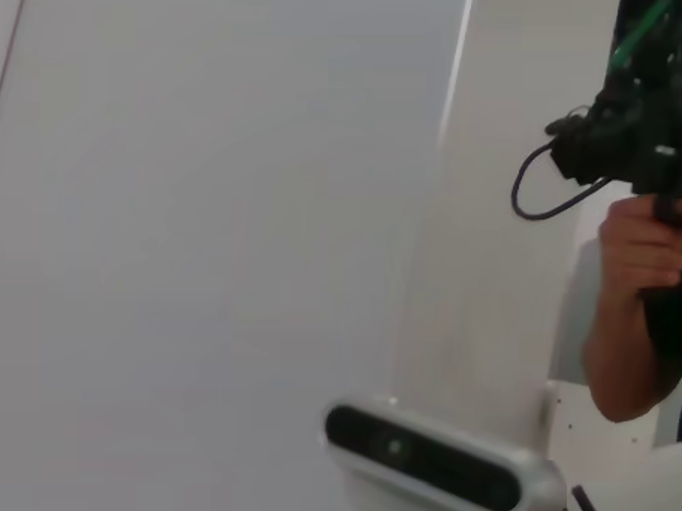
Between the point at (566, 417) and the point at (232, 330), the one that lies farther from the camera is the point at (566, 417).
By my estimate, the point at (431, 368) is 1.55 metres from the camera.
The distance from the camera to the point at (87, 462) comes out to 0.73 metres.
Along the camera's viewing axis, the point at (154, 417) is 0.74 metres out.
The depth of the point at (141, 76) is 0.78 metres.
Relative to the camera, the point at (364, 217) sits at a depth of 0.76 metres.
